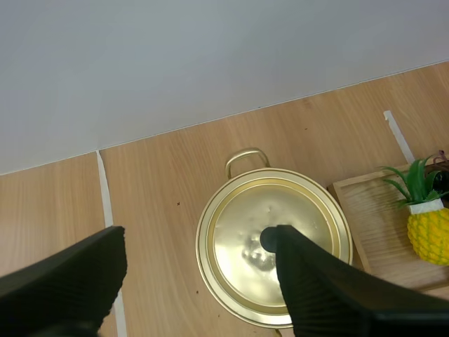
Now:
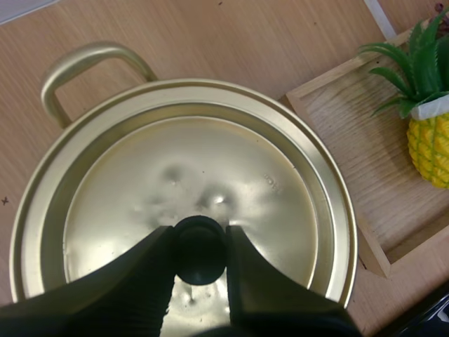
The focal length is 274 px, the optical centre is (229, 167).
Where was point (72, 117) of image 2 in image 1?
[219, 171]
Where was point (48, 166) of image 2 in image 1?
[219, 190]
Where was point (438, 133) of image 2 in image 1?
[419, 223]
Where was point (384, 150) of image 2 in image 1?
[393, 230]
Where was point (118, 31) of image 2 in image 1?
[250, 135]
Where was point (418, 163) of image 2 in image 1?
[411, 241]
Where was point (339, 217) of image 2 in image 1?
[343, 248]
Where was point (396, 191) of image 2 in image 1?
[399, 259]
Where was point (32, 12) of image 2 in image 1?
[214, 120]
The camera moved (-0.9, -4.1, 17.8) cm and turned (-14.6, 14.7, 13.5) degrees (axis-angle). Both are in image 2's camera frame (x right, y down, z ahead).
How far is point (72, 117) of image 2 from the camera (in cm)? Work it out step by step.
Match in image 1: (219, 171)
Lens distortion: small
Corrected for the turn = (219, 171) rotated by (14.6, -14.7, -13.5) degrees = (138, 110)
Disparity in x = 138 - 72 = 66 px
Pixels from centre = 138 - 229 = -91 px
Depth = (focal length × move right - pixels from centre × move ahead) / disparity = (274 × (-0.9) - (-91) × 17.8) / 66 = (-246.6 - (-1619.8)) / 66 = 1373.2 / 66 = 20.8 cm
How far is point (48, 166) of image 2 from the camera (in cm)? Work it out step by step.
Match in image 1: (219, 190)
Lens distortion: small
Corrected for the turn = (219, 190) rotated by (14.6, -14.7, -13.5) degrees = (144, 130)
Disparity in x = 144 - 48 = 96 px
Pixels from centre = 144 - 229 = -85 px
Depth = (focal length × move right - pixels from centre × move ahead) / disparity = (274 × (-0.9) - (-85) × 17.8) / 96 = (-246.6 - (-1513)) / 96 = 1266.4 / 96 = 13.2 cm
